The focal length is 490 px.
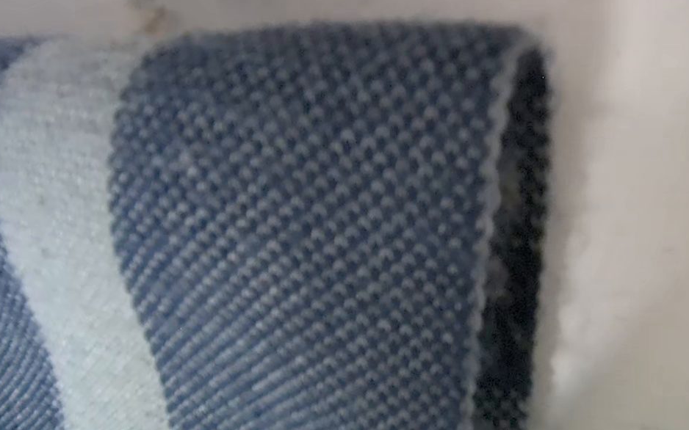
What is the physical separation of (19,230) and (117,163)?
2.4 centimetres

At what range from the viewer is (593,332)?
0.213ft

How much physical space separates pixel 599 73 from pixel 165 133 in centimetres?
5.7

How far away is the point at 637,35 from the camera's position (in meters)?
0.057

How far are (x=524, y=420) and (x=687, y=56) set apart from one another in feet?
0.171

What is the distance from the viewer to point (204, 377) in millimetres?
79

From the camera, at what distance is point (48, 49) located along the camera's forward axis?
3.51 inches

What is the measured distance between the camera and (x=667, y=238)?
58 millimetres

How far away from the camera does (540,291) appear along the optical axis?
0.224 ft

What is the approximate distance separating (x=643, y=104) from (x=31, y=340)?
103 millimetres

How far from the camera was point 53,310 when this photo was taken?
0.297 feet

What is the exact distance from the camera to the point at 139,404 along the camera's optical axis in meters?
0.088

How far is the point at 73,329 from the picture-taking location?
9.0 cm

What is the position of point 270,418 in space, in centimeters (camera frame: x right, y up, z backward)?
(-1.1, -2.9, -7.6)

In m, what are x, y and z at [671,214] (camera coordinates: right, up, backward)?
(0.042, 0.000, -0.057)

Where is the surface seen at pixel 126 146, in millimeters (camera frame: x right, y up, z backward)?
(-28, 8, -76)
